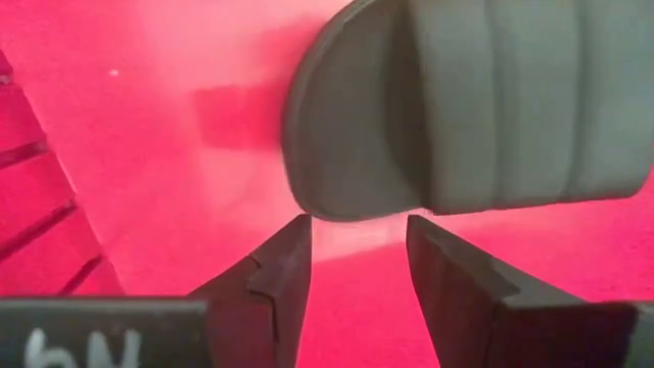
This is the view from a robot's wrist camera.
Query: Which one is closer to the lens, the spot at [155, 39] or the black slide @ [480, 102], in this image?
Result: The black slide @ [480, 102]
Query: Distance of the spot at [518, 203] from the lens (centimetres)?
Result: Roughly 13.1 centimeters
Query: What is the distance between the camera and the spot at [318, 247] (centimetres)?
Result: Roughly 20.2 centimeters
